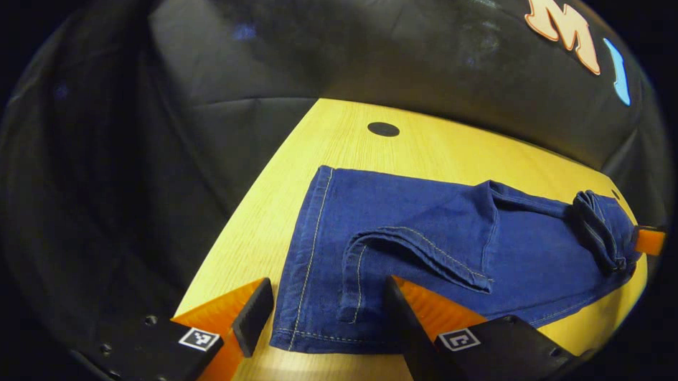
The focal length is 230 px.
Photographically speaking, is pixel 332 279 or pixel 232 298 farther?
pixel 332 279

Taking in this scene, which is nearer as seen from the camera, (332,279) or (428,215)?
(332,279)

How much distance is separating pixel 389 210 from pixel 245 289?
0.148 meters

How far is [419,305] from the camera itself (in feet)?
0.339

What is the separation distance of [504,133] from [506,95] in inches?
4.53

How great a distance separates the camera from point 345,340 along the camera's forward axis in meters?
0.121

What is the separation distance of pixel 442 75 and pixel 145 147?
2.225 ft

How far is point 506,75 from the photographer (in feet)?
1.064

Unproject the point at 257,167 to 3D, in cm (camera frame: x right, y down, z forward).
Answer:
(-21.6, -7.0, 58.2)

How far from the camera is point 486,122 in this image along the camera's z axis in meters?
0.430

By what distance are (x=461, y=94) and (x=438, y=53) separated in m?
0.112

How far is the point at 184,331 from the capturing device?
6.0 centimetres

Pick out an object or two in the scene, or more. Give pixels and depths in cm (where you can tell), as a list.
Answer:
- jeans (445, 251)
- table (338, 143): 33.6 cm
- cuffs (316, 316): 13.4 cm

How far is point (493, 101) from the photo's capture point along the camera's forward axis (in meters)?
0.382

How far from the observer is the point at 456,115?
0.439 meters

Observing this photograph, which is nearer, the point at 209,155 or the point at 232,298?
the point at 232,298

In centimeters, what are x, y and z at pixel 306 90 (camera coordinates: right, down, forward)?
(-6.8, -24.6, 45.3)

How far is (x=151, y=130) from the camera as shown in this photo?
0.387 metres
